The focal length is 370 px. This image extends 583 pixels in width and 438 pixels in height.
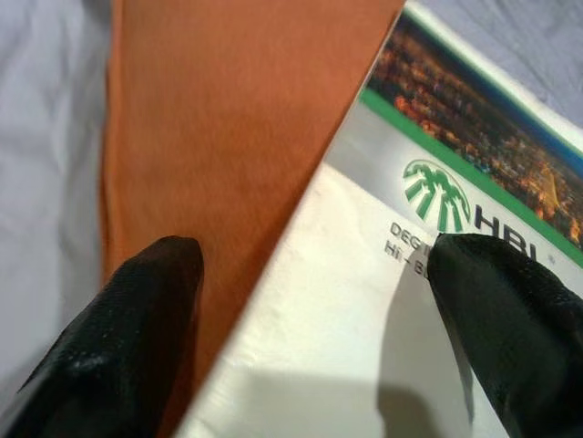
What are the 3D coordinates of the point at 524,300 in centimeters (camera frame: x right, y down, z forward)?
(4.2, 1.5, 6.7)

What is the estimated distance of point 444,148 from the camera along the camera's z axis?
0.14 meters

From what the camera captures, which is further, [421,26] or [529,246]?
[421,26]

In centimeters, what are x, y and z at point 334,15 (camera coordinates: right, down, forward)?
(1.8, -8.7, 15.8)

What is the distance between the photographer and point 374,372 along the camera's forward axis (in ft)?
0.29

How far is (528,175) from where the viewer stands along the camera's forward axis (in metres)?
0.15

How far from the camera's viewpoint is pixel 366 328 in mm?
94

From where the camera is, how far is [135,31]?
150mm

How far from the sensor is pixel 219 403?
0.07 meters

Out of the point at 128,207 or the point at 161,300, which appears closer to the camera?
the point at 161,300

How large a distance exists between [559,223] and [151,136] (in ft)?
0.53

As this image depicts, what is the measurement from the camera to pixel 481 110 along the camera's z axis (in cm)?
15.9

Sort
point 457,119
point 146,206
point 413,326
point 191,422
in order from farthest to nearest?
point 457,119, point 146,206, point 413,326, point 191,422

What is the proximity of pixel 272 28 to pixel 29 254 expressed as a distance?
126 millimetres

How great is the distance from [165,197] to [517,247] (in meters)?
0.12

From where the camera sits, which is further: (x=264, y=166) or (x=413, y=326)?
(x=264, y=166)

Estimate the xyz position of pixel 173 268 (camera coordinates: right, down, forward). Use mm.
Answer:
(-27, 11, 82)

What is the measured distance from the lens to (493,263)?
7.8 cm

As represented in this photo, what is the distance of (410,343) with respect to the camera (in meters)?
0.10

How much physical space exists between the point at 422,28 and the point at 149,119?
4.98 inches

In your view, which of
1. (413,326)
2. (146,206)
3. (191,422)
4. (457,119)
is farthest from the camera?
(457,119)

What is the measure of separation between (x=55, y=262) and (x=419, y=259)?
12.7 cm
